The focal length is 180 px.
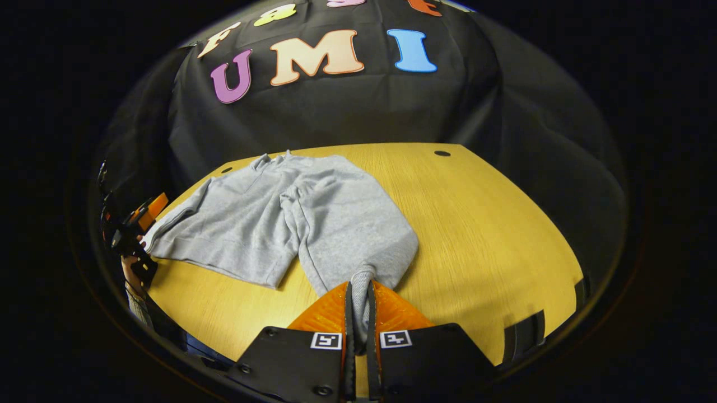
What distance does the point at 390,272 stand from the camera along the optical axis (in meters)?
0.164

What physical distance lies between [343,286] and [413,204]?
8.48 inches

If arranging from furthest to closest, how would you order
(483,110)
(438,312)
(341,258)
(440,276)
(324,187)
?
(483,110), (324,187), (341,258), (440,276), (438,312)

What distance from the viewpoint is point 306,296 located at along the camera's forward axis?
0.173 m

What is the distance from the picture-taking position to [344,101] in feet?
1.750

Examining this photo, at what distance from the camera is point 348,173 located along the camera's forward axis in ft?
1.215

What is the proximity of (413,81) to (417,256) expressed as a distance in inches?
24.31

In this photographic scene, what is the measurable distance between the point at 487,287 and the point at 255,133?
35.85 inches

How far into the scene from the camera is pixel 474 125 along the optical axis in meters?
0.502

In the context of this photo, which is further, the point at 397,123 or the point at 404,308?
the point at 397,123

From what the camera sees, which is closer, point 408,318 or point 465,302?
point 408,318

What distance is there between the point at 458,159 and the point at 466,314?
18.34 inches

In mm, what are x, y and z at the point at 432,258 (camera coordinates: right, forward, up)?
(92, 203, -74)

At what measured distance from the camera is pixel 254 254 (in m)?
0.213

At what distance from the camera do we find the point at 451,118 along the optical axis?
51.3 cm

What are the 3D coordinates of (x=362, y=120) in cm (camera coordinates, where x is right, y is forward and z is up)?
(1.4, 57.9, 35.2)

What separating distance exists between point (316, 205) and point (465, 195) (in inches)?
11.02

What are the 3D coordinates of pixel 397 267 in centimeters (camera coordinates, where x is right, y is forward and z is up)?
(4.0, 17.2, -7.2)

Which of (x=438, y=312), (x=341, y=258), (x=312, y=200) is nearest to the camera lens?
(x=438, y=312)

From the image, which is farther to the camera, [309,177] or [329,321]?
[309,177]

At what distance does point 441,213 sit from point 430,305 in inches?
6.76

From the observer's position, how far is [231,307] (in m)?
0.147

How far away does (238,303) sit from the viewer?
0.155 meters
